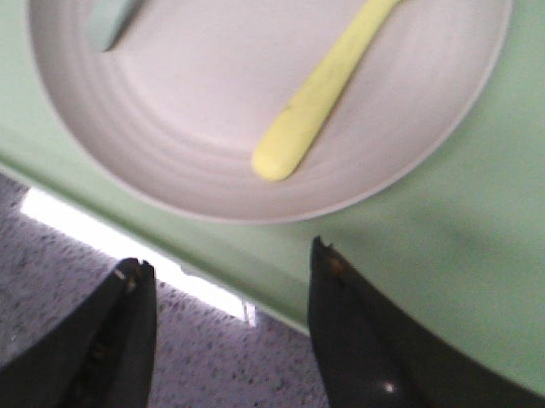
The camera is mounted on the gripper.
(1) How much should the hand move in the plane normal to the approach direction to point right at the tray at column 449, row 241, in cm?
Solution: right 10.7 cm and down 5.2 cm
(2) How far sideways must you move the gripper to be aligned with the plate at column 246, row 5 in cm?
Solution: right 1.0 cm
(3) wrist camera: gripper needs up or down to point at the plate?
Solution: up
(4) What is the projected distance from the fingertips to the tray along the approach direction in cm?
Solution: 11.3 cm
